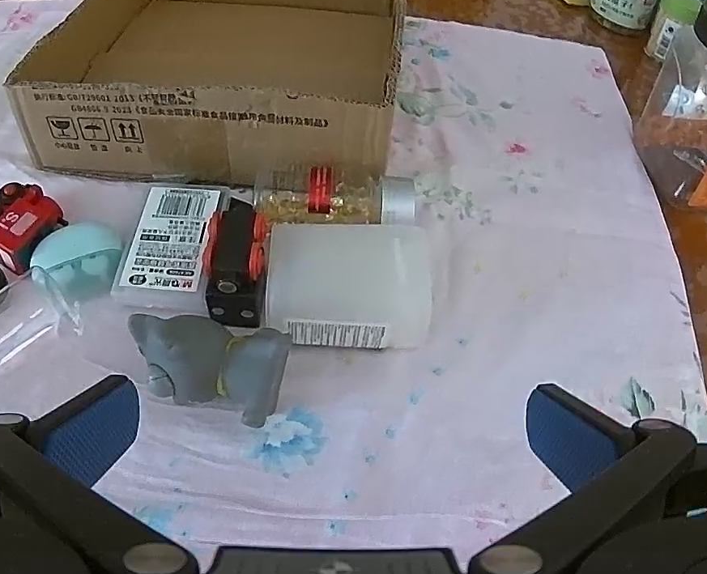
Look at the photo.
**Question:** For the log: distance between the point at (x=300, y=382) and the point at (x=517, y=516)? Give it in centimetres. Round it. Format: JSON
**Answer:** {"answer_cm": 13}

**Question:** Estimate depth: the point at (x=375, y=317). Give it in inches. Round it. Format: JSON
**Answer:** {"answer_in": 12}

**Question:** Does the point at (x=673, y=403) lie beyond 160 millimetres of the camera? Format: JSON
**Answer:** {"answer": true}

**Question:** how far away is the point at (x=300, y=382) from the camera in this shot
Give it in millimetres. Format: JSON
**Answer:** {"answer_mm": 309}

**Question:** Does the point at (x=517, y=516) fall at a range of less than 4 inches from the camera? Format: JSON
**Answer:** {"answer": false}

